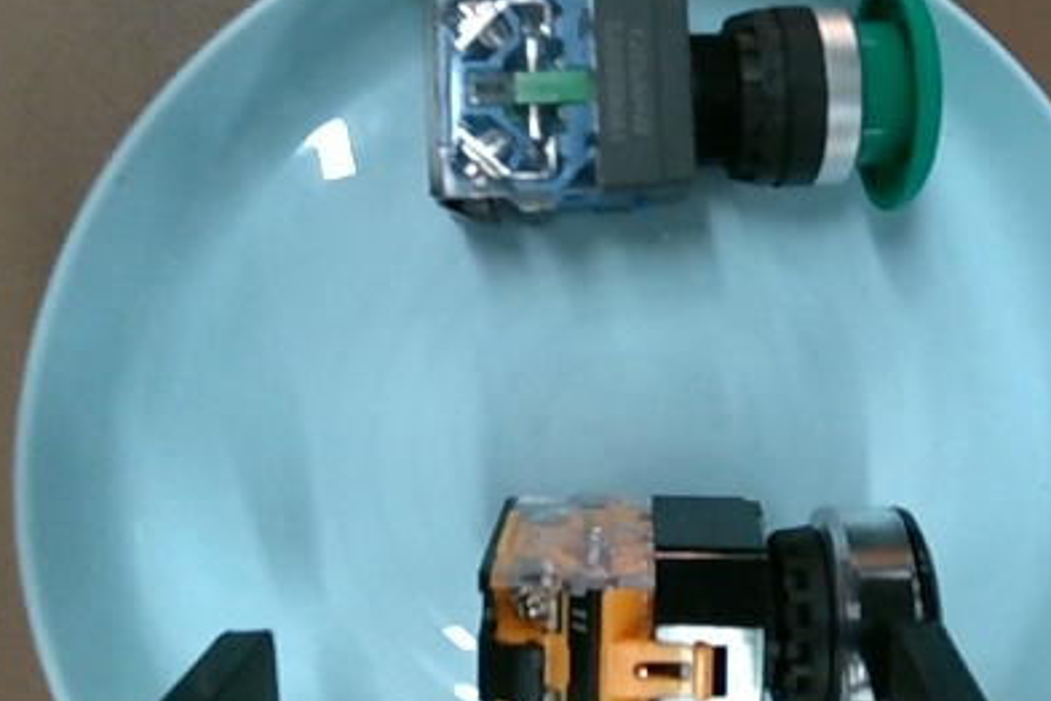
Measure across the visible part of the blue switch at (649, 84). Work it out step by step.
Real size ≈ 7.7 cm
Endpoints: (428, 91), (938, 77)
Size in the image = √((938 - 428)² + (91 - 77)²) = 510 px
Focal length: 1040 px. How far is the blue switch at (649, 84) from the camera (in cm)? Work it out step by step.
Distance from the camera = focal length × real size / size in the image = 1040 × 7.7 / 510 = 15.7 cm
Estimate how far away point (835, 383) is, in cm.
18.9
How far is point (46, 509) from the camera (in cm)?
15.4
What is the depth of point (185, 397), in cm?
17.0
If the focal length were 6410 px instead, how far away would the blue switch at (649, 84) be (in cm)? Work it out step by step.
Distance from the camera = focal length × real size / size in the image = 6410 × 7.7 / 510 = 96.8 cm
